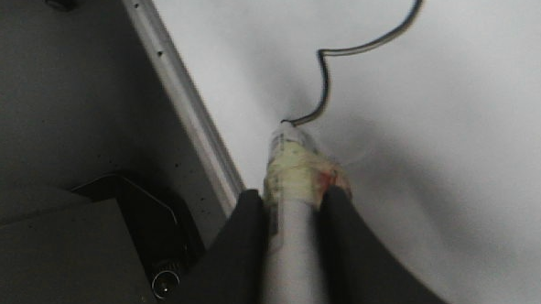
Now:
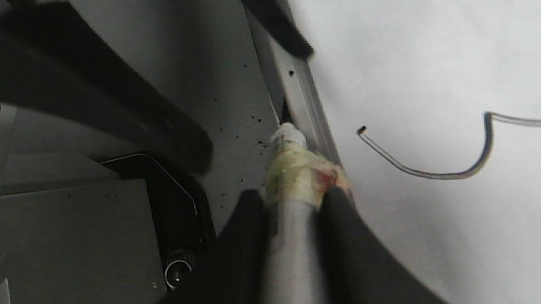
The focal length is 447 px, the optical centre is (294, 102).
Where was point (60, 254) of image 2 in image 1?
[27, 286]
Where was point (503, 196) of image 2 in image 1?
[346, 126]
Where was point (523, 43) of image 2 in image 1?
out of view
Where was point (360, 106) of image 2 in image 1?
[222, 71]
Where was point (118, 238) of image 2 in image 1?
[94, 261]
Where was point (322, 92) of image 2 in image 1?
[189, 66]
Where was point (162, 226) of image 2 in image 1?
[144, 242]
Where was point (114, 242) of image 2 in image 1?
[90, 265]
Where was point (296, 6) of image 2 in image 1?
out of view
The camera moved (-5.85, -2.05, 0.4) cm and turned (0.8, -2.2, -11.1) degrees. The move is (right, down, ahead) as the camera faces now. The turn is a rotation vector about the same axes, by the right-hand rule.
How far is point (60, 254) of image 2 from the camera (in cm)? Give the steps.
In image 1: (27, 286)
Lens distortion: small
With the camera's turn undone = (27, 286) rotated by (-0.8, 2.2, 11.1) degrees = (18, 237)
Shift in x = 18 - 60 = -42 px
Pixels from centre = 18 - 294 = -276 px
Depth = (focal length · move right - pixels from centre · move ahead) / shift = (447 · (-5.85) - (-276) · 0.4) / (-42) = (-2614.95 - (-110.4)) / (-42) = -2504.55 / (-42) = 59.6 cm
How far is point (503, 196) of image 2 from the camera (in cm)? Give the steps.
In image 1: (346, 126)
Lens distortion: small
With the camera's turn undone = (346, 126) rotated by (-0.8, 2.2, 11.1) degrees = (357, 144)
Shift in x = 357 - 503 = -146 px
Pixels from centre = 357 - 294 = 63 px
Depth = (focal length · move right - pixels from centre · move ahead) / shift = (447 · (-5.85) - 63 · 0.4) / (-146) = (-2614.95 - 25.2) / (-146) = -2640.15 / (-146) = 18.1 cm
